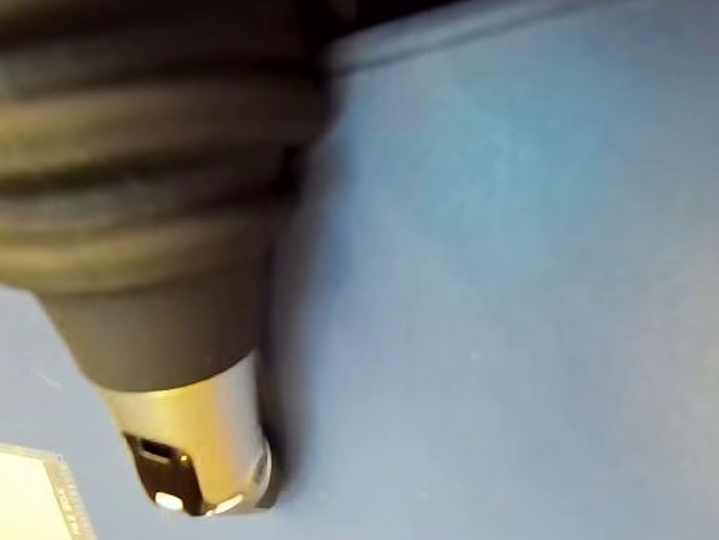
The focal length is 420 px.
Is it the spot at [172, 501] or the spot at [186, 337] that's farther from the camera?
the spot at [172, 501]
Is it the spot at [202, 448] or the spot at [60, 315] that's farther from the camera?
the spot at [202, 448]
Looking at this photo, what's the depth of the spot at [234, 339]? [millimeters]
87 millimetres
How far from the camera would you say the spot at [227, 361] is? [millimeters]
90 millimetres
